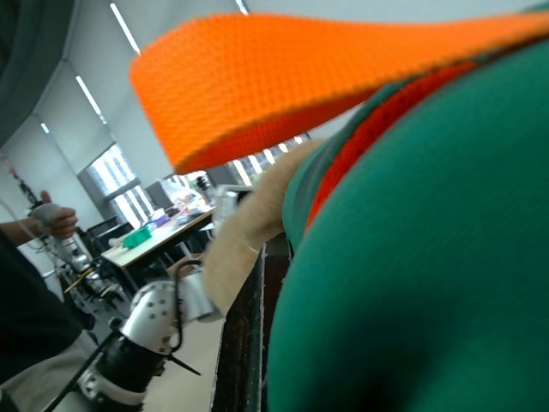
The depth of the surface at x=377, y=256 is 55 mm.
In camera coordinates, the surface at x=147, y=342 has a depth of 337 mm.
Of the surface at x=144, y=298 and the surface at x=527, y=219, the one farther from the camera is the surface at x=144, y=298.
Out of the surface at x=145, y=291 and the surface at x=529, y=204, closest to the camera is the surface at x=529, y=204.
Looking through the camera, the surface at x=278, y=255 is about 81 mm away.
